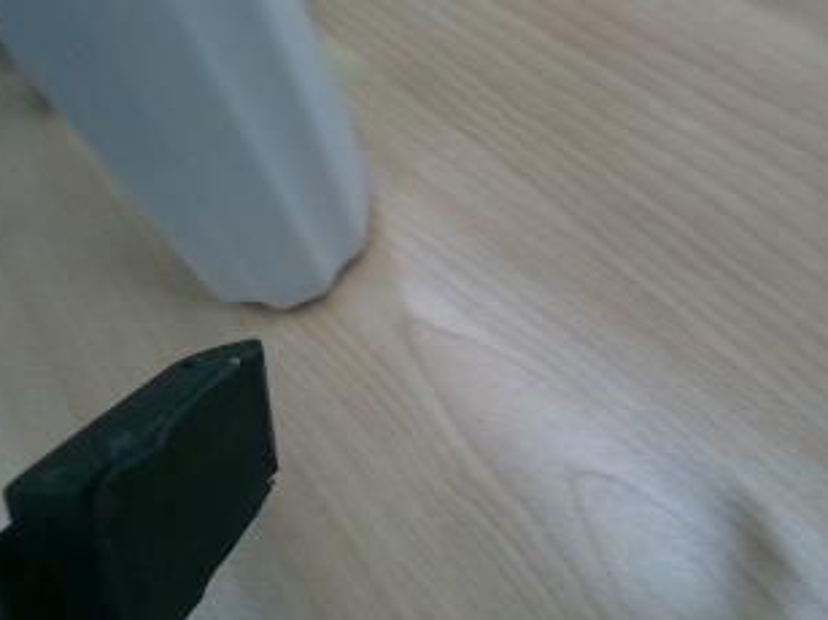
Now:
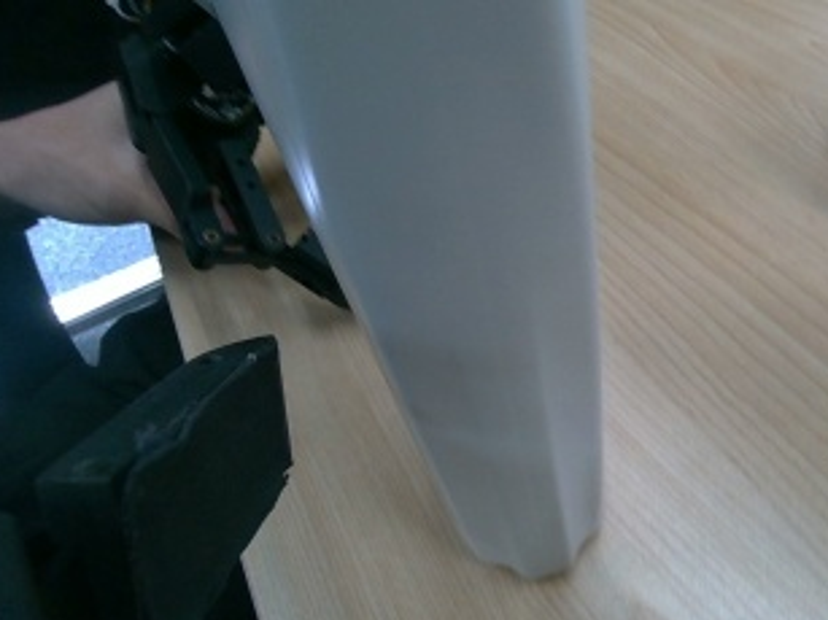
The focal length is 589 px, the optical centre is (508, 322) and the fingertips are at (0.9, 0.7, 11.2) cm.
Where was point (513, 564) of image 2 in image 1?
[260, 298]
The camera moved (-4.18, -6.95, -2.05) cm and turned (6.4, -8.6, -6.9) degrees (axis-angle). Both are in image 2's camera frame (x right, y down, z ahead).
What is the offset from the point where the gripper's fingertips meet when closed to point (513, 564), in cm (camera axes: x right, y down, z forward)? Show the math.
Same point in image 1: (260, 298)
Lens distortion: small
Corrected for the turn = (260, 298) rotated by (-6.4, 8.6, 6.9) degrees = (359, 340)
Disparity in y = 340 - 564 = -224 px
Pixels from centre = 340 - 322 = 18 px
Depth = (focal length × move down - pixels from centre × move ahead) / disparity = (589 × (-6.95) - 18 × (-2.05)) / (-224) = (-4093.55 - (-36.9)) / (-224) = -4056.65 / (-224) = 18.1 cm
Right of the camera = (x - centre x) × depth / focal length = (513 - 508) × 18.1 / 589 = 0.2 cm
Down from the camera = (y - centre y) × depth / focal length = (564 - 322) × 18.1 / 589 = 7.4 cm
From the fingertips = (right, down, depth) - fingertips = (0.2, 7.4, 18.1) - (0.9, 0.7, 11.2) = (-0.7, 6.7, 6.9) cm
Between the fingers? no
